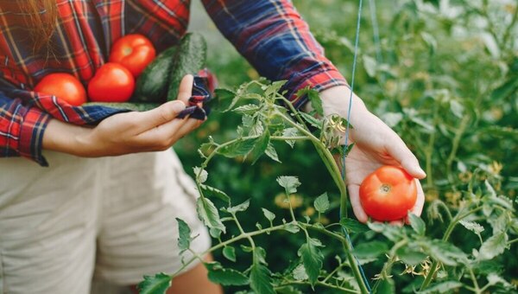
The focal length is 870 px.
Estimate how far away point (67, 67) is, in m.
1.239
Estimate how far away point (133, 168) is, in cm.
136.6
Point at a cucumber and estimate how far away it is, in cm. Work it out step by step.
Pixel: (186, 60)
Edges: (167, 99), (200, 35)
Apparent size = sqrt((200 - 167)^2 + (99 - 35)^2) = 72 px
Real size: about 10.6 cm
Depth = focal length * real size / apparent size = 870 * 10.6 / 72 = 128.1 cm
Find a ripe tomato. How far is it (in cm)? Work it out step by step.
Pixel: (388, 194)
Edges: (363, 207), (413, 179)
Apparent size = sqrt((413 - 363)^2 + (207 - 179)^2) = 57 px
Real size: about 6.9 cm
Depth = focal length * real size / apparent size = 870 * 6.9 / 57 = 105.3 cm
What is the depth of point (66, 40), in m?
1.206
